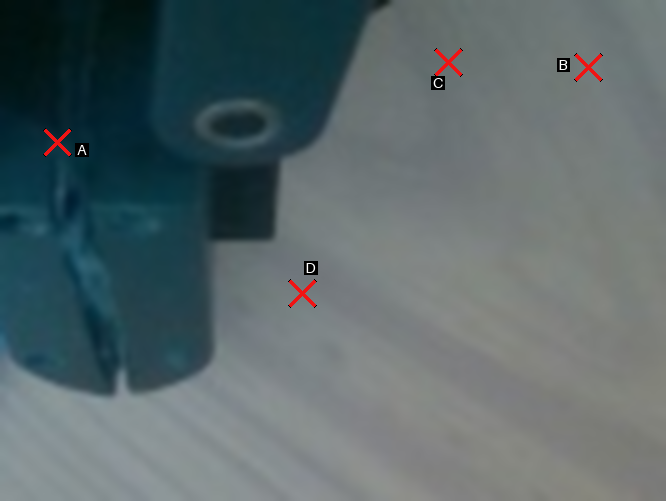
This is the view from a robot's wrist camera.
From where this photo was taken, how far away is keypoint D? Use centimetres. 11.7 centimeters
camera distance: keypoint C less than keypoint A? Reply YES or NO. NO
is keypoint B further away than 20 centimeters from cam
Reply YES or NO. NO
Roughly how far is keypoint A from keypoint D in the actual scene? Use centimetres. 4.7 centimeters
